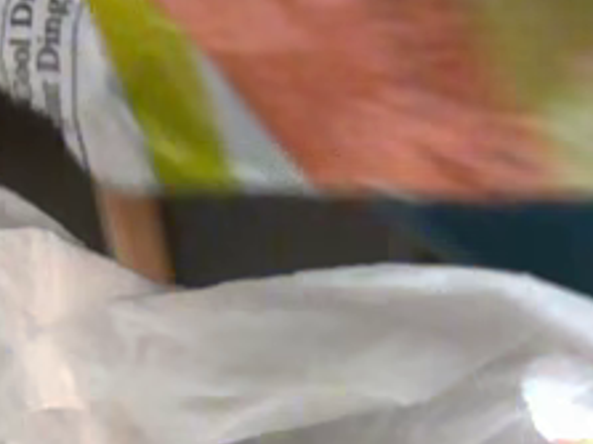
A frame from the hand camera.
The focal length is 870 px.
**Question:** For this image, determine the depth of the spot at (x=264, y=312). Answer in a sentence.
**Answer:** Relative to the camera, the spot at (x=264, y=312) sits at a depth of 106mm.

**Question:** Tell me the distance from the camera to the spot at (x=99, y=73). Answer in a sentence.
**Answer:** Seen from the camera, the spot at (x=99, y=73) lies at a depth of 105mm.

**Question:** What's the camera's distance to the spot at (x=434, y=352)? Answer in a sentence.
**Answer:** The distance between the lens and the spot at (x=434, y=352) is 102mm.

**Question:** Give me the range from the camera to the spot at (x=267, y=392). Answer in a sentence.
**Answer:** From where the picture was taken, the spot at (x=267, y=392) is about 101mm away.

**Question:** Give me the range from the camera to the spot at (x=171, y=264). Tell me briefly.
**Answer:** The camera is separated from the spot at (x=171, y=264) by 123mm.

**Question:** I'm wondering how far the spot at (x=243, y=331) is from the spot at (x=171, y=264). Answer in a sentence.
**Answer:** The Euclidean distance from the spot at (x=171, y=264) to the spot at (x=243, y=331) measures 22mm.

**Question:** Estimate the real-world distance between the spot at (x=434, y=352) and the spot at (x=264, y=312). Answer in a sentence.
**Answer:** The distance separating the spot at (x=434, y=352) and the spot at (x=264, y=312) is roughly 21mm.

**Question:** Distance, the spot at (x=99, y=73) to the spot at (x=99, y=354)? Answer in a sentence.
**Answer:** From the spot at (x=99, y=73) to the spot at (x=99, y=354) it is 35mm.

